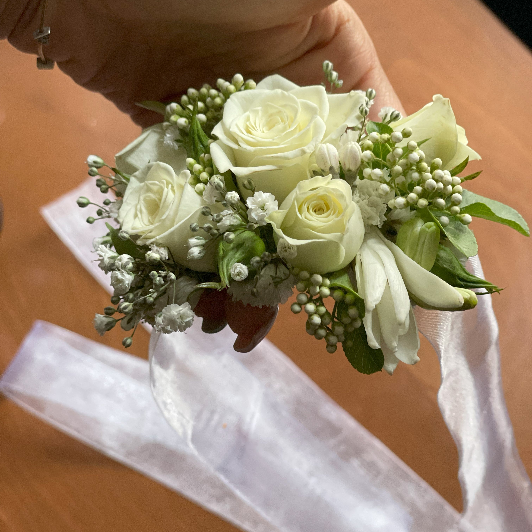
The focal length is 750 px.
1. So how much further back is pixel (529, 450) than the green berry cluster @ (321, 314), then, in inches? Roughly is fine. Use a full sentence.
Taking the green berry cluster @ (321, 314) as the reference, pixel (529, 450) is farther away by 3 inches.
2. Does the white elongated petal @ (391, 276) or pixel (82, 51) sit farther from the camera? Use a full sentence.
For the white elongated petal @ (391, 276) versus pixel (82, 51), the deeper object is pixel (82, 51).
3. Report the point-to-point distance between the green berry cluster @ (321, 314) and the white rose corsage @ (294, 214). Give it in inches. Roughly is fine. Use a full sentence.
In the real scene, the green berry cluster @ (321, 314) and the white rose corsage @ (294, 214) are separated by 1 inch, point to point.
